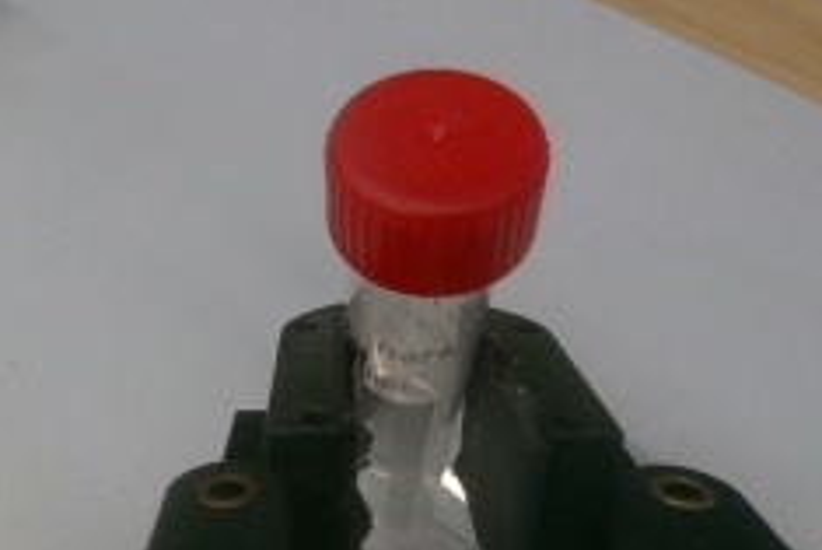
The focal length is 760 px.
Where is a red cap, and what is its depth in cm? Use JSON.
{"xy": [435, 148], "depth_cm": 5.7}
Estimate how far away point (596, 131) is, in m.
0.249
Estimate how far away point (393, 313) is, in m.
0.077
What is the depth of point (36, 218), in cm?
23.7
